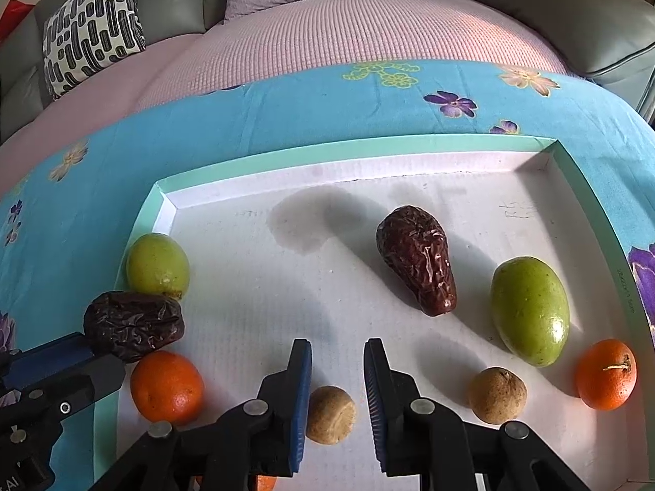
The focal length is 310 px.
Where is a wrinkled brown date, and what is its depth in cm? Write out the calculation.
Location: (411, 241)
Edge pixels: (390, 214), (456, 300)
Span in pixels = sqrt((456 - 390)^2 + (300 - 214)^2) = 108 px
True span ≈ 5.1 cm
Depth = focal length * true span / span in pixels = 310 * 5.1 / 108 = 14.6 cm
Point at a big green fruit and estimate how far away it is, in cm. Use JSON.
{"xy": [529, 300], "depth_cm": 11.2}
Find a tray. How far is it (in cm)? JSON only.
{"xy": [274, 232], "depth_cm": 18.5}
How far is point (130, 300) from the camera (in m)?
0.126
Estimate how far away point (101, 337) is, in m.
0.114
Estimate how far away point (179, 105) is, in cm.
30.3
